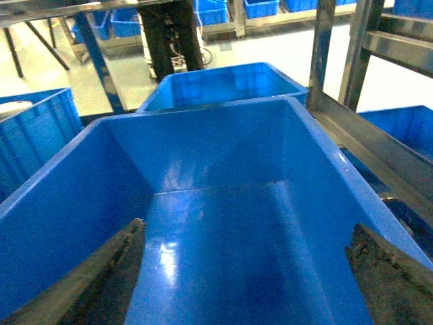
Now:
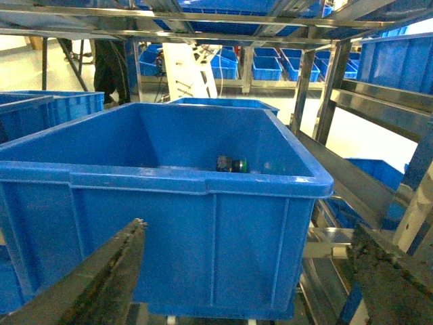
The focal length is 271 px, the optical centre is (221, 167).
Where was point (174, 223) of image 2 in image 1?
out of view
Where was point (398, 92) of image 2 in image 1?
out of view
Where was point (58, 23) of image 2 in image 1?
out of view
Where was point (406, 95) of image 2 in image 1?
out of view
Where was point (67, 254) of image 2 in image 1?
out of view
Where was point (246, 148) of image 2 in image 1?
[268, 155]
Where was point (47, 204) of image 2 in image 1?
out of view
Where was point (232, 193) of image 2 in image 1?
out of view
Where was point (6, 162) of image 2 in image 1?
out of view
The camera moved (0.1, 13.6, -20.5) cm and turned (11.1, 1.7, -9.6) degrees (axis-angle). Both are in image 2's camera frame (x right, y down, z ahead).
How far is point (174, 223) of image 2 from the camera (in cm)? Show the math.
In image 1: out of view, so can't triangulate
Depth by eye ≈ 26.2 cm
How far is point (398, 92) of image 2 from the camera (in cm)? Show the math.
In image 1: out of view, so can't triangulate
Depth by eye ≈ 70.2 cm
